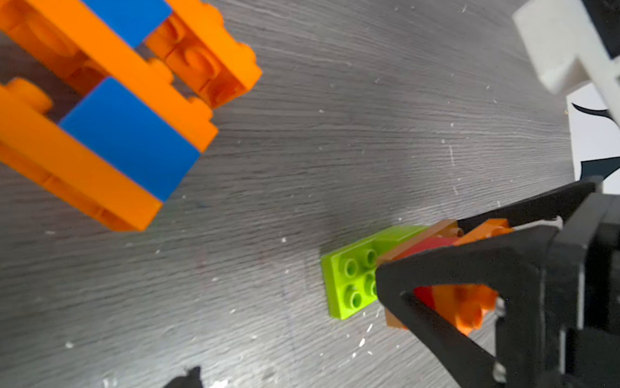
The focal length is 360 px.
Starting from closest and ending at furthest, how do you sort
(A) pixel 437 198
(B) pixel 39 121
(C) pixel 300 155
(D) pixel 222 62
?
(B) pixel 39 121
(D) pixel 222 62
(C) pixel 300 155
(A) pixel 437 198

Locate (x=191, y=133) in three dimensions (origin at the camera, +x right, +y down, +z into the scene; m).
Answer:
(-0.037, -0.019, 0.125)

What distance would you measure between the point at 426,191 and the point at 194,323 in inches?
6.96

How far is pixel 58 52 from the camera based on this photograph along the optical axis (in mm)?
123

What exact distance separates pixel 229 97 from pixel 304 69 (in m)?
0.060

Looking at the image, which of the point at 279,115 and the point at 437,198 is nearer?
the point at 279,115

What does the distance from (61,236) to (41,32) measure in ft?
0.190

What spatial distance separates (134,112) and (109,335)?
0.072m

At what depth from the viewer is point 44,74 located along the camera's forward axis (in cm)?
13.0

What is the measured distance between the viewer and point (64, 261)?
130 mm

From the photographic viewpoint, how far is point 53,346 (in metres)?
0.126

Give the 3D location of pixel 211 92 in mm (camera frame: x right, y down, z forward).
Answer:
(-38, -38, 152)

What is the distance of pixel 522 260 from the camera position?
93 mm

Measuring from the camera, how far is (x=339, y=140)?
20.9cm

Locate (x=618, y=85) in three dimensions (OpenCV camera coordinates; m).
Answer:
(0.089, -0.029, 0.092)

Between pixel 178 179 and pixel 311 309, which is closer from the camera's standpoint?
pixel 178 179

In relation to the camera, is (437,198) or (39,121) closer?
(39,121)

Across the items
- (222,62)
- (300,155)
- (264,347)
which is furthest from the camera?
(300,155)

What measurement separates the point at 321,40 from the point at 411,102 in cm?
8.6

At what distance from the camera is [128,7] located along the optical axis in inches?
4.57

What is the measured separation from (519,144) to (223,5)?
1.145ft

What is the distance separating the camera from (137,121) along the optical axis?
0.379 ft

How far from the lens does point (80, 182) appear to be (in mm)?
106
